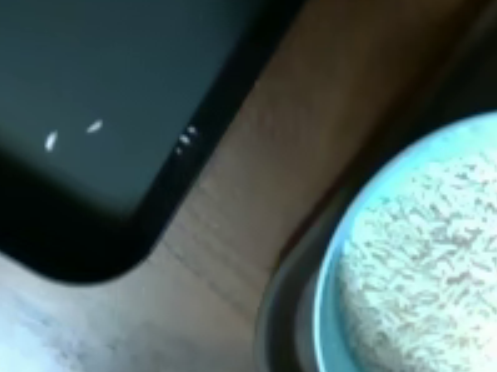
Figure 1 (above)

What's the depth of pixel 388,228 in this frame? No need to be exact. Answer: 0.27 m.
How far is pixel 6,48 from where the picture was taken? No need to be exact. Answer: 0.27 m.
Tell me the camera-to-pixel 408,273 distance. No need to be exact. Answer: 0.27 m.
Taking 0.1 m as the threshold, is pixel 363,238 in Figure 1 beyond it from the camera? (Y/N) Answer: Y.
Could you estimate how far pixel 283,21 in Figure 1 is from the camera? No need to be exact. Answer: 0.27 m.
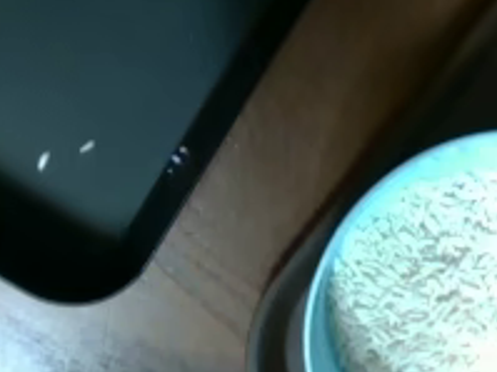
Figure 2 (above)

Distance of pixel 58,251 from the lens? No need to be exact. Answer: 0.27 m.
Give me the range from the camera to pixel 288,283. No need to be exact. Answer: 0.28 m.
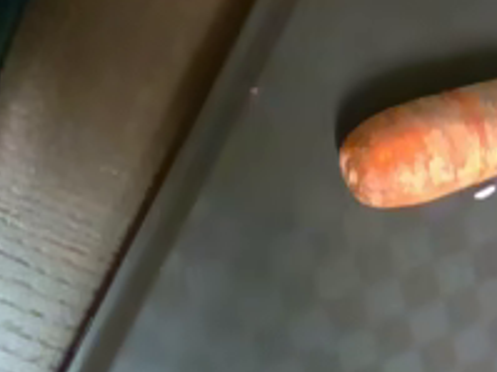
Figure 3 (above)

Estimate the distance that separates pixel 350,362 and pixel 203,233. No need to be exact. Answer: 0.06 m.
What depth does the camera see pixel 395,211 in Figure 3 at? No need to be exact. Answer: 0.25 m.
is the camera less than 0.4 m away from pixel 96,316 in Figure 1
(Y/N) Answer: Y.
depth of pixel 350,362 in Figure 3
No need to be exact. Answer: 0.25 m.
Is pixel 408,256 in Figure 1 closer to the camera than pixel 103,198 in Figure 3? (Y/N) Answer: N.
